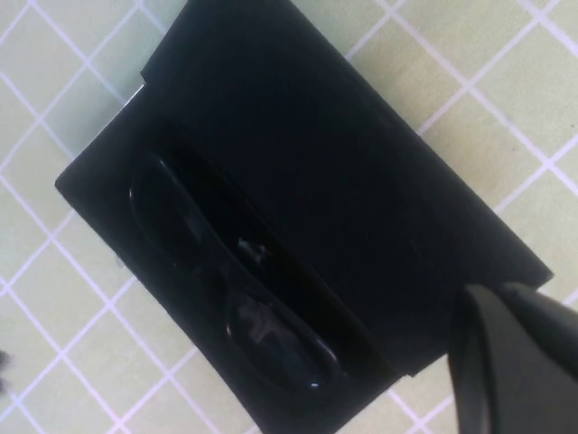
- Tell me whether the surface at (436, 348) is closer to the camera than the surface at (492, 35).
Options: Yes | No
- Yes
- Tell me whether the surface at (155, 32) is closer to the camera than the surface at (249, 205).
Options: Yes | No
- No
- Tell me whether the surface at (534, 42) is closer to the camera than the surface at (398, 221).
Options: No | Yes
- No
